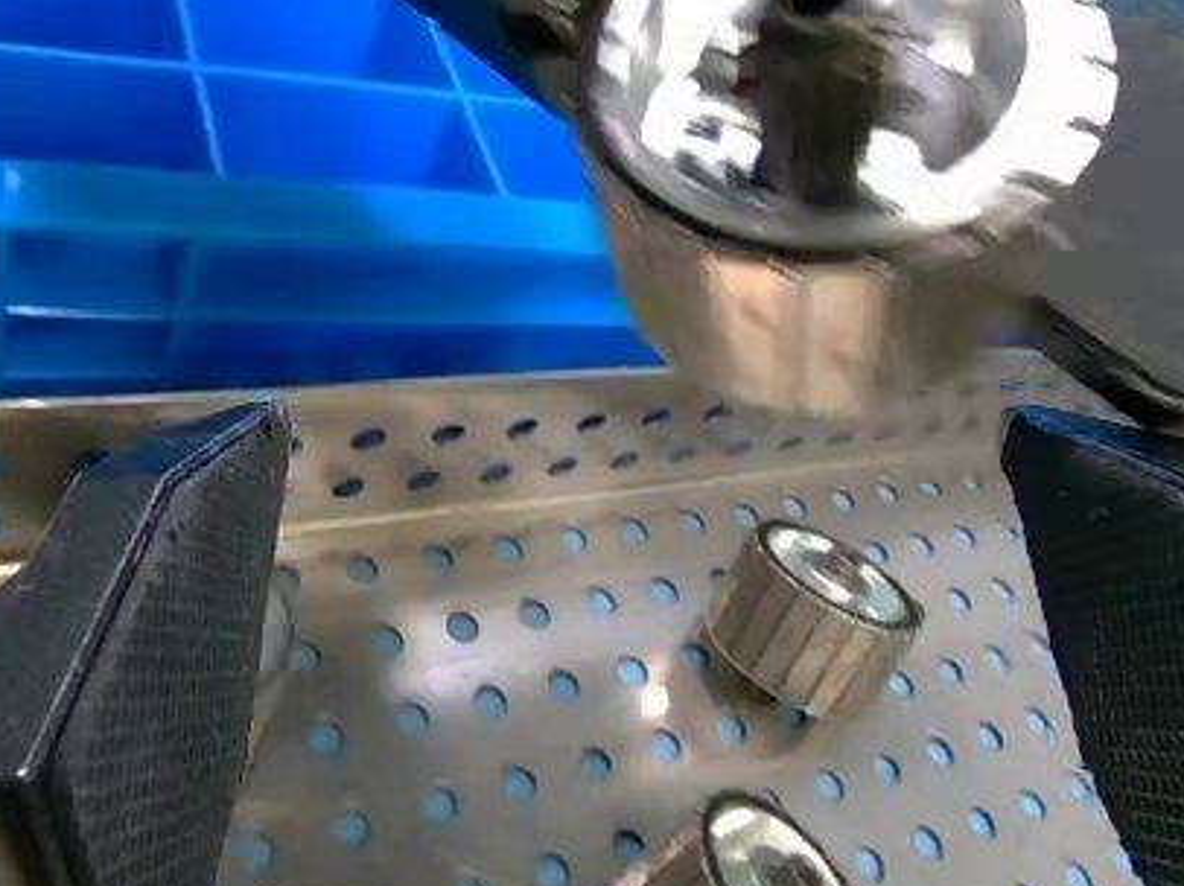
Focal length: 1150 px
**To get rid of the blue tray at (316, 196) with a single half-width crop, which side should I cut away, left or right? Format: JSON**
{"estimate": "left"}

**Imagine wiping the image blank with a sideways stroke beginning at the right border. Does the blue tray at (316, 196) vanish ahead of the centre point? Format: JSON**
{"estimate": "no"}

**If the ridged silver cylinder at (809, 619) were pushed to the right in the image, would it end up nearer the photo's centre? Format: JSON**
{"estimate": "no"}

